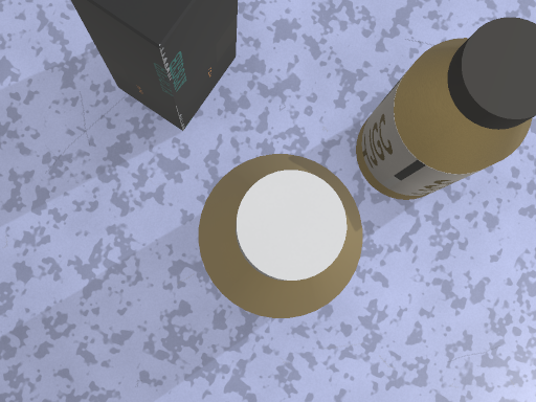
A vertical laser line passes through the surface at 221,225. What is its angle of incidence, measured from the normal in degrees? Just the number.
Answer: 61
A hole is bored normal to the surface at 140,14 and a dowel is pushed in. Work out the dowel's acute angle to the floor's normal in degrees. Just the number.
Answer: 0
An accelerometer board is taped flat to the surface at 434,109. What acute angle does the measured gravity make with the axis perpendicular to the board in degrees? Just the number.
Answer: 69
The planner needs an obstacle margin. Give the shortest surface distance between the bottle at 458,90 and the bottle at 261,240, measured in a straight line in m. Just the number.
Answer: 0.028
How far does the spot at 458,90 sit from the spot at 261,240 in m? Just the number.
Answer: 0.073
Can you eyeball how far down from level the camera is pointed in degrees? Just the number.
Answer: 82
